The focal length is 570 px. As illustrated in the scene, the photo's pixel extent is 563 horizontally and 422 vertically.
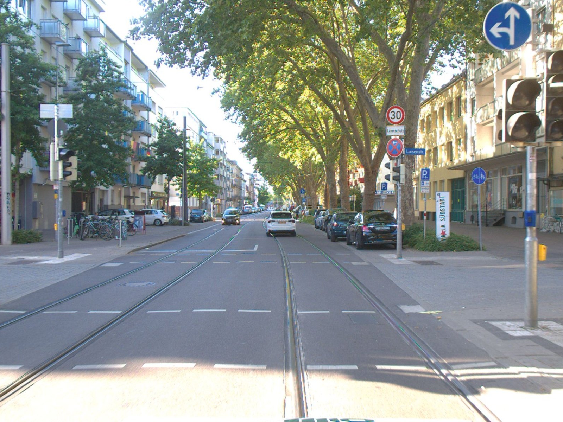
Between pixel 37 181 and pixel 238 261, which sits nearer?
pixel 238 261

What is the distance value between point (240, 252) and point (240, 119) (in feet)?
168

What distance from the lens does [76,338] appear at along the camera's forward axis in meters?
6.99

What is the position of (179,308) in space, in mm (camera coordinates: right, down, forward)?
(-1616, 1476, 9067)

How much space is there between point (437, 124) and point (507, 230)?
2657cm

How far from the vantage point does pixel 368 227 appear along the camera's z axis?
21.4m

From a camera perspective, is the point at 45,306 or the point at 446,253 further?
the point at 446,253

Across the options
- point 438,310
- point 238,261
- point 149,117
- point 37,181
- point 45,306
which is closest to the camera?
point 438,310

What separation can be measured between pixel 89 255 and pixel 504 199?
1215 inches

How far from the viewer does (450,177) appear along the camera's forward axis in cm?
5359

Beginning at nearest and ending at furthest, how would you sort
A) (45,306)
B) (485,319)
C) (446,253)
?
(485,319)
(45,306)
(446,253)

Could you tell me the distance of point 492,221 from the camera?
39847 mm

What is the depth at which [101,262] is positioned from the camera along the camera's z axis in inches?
673

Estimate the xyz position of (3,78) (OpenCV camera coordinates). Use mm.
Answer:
(-11208, -5109, 23241)

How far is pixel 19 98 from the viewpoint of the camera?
2514 centimetres

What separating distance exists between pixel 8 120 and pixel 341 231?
50.6 feet

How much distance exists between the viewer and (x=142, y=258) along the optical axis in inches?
730

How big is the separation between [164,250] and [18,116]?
8.91 metres

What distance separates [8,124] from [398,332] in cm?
2132

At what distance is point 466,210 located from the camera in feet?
162

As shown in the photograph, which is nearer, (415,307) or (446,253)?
(415,307)

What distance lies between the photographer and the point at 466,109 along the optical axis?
49.1 metres

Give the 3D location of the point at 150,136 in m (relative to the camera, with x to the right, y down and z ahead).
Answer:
(-14.56, -7.87, 63.41)
